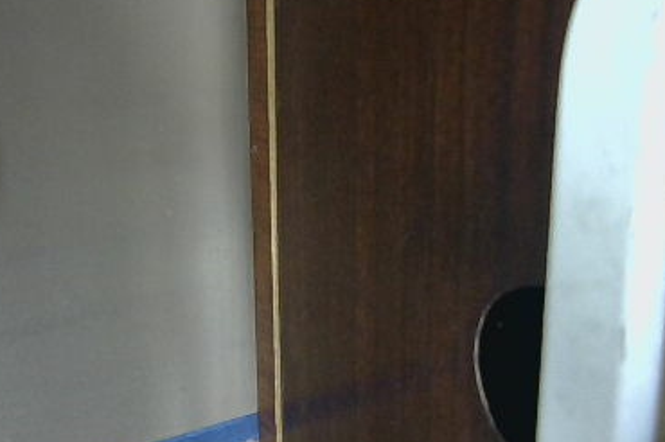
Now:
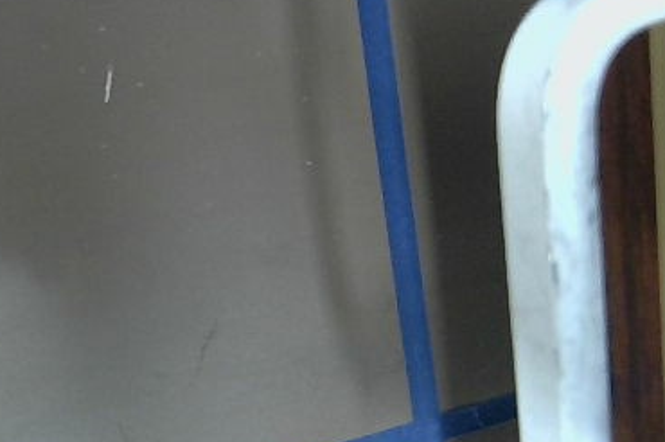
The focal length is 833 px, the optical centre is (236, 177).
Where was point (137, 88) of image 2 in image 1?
out of view
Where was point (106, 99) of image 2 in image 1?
out of view
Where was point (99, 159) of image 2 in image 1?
out of view
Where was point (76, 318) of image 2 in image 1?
out of view
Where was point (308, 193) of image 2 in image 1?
out of view
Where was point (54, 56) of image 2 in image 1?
out of view
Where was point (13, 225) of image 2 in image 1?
out of view
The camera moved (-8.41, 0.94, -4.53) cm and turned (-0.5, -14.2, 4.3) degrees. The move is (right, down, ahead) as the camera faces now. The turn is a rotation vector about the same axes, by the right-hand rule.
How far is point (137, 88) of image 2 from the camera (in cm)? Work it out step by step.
Match in image 1: out of view, so can't triangulate
Depth ≈ 23.9 cm
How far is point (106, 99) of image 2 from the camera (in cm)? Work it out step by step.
Match in image 1: out of view, so can't triangulate
Depth ≈ 23.7 cm
